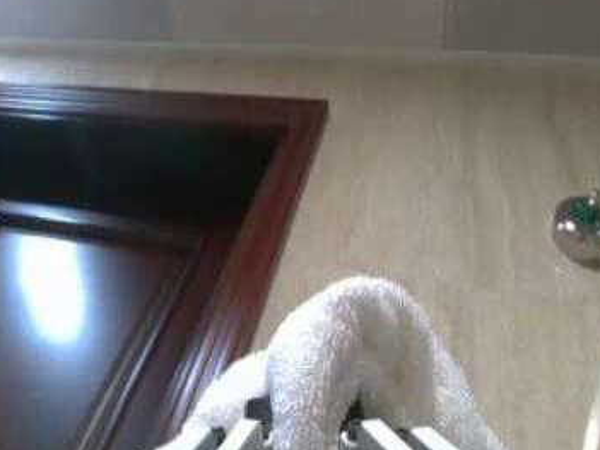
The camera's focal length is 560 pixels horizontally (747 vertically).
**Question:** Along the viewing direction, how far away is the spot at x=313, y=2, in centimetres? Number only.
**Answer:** 118.0

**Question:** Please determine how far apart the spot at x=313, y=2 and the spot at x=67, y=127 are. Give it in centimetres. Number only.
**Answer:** 54.1

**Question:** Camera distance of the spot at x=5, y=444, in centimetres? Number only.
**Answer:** 68.7

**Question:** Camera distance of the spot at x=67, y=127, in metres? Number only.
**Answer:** 1.077

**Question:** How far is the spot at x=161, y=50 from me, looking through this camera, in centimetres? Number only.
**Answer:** 130.2

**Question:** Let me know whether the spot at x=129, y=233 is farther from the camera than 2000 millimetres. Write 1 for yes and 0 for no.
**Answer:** 0

